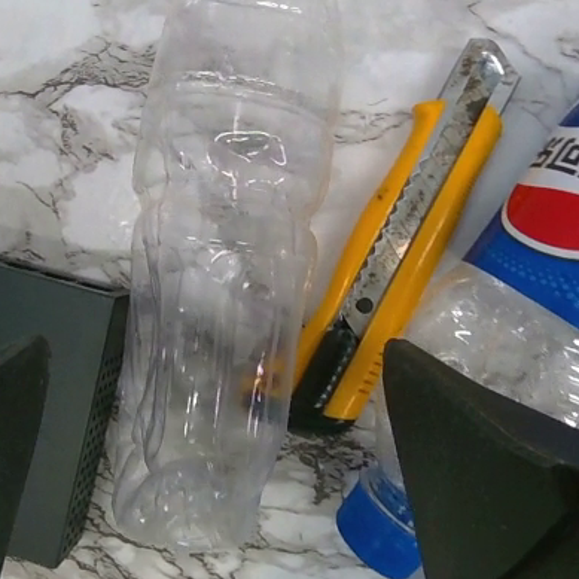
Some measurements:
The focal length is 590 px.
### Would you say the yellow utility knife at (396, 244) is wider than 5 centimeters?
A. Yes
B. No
B.

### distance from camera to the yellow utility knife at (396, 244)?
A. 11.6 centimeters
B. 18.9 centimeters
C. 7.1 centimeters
B.

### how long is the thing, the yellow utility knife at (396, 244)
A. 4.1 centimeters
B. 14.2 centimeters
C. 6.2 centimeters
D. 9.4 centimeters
B.

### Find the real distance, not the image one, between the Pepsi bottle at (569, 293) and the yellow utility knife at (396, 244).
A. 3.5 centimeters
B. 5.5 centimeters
B.

